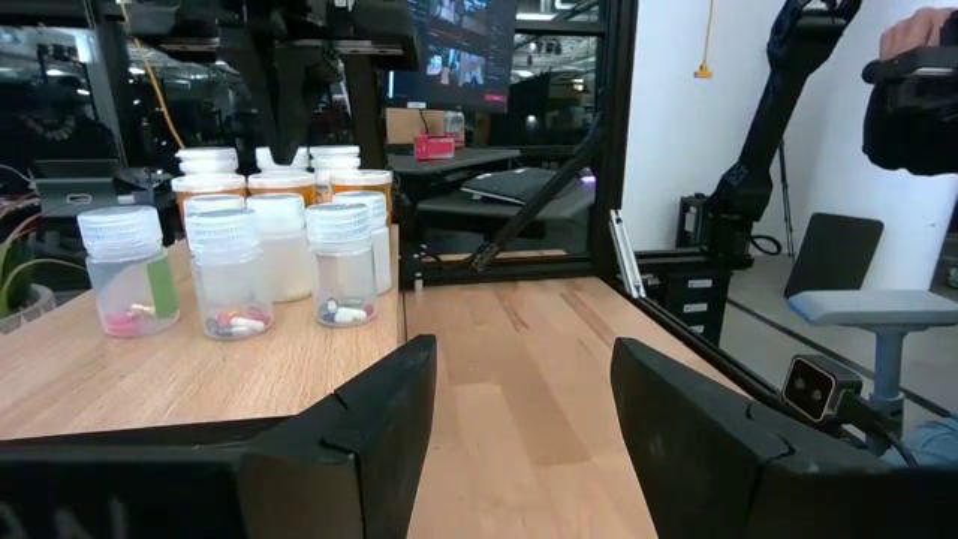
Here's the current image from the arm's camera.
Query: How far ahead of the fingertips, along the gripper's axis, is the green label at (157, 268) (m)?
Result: 0.119 metres
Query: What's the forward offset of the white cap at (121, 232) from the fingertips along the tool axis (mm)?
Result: 114 millimetres
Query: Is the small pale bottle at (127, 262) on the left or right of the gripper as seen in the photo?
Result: left
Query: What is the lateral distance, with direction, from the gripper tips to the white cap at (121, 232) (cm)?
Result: 17.4 centimetres to the left
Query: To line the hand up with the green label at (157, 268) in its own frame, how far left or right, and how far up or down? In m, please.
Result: 0.165 metres to the left; 0.020 metres down
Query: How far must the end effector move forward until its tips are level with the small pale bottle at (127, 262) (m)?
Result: 0.108 metres
